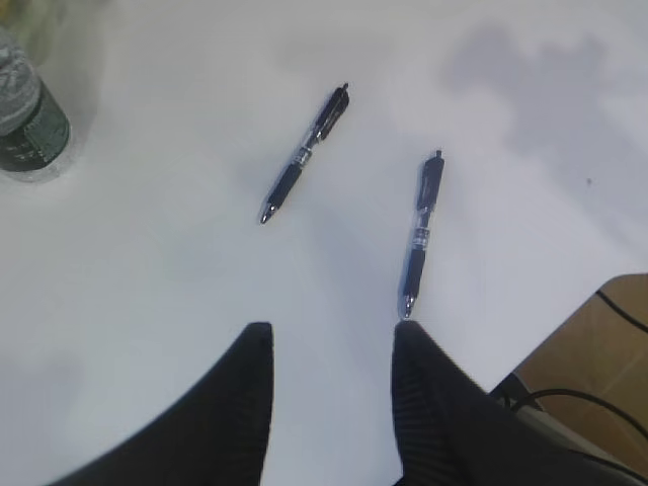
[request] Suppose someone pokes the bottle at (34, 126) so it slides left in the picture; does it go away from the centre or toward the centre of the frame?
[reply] Away from the centre
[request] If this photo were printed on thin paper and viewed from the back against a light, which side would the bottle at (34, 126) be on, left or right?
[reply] Right
